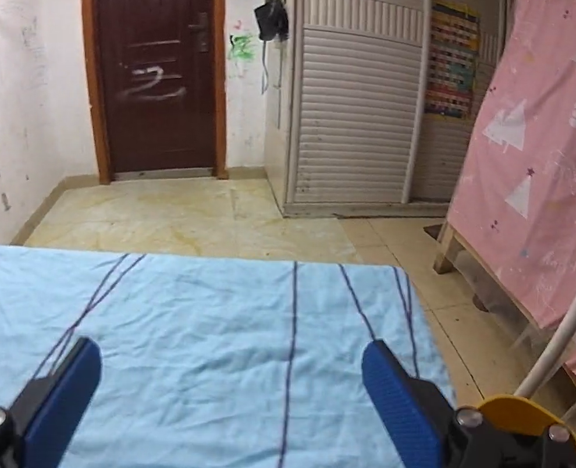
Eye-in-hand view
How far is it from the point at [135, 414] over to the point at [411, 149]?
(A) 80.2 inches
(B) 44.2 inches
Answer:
A
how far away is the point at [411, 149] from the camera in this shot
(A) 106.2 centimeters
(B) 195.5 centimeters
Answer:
B
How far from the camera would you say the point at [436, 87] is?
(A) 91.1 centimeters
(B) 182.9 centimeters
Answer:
B
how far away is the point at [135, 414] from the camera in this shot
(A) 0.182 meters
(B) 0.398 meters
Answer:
A
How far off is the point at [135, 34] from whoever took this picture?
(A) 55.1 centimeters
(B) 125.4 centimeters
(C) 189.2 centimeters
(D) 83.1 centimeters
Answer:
C
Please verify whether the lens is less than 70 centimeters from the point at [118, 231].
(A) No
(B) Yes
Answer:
A
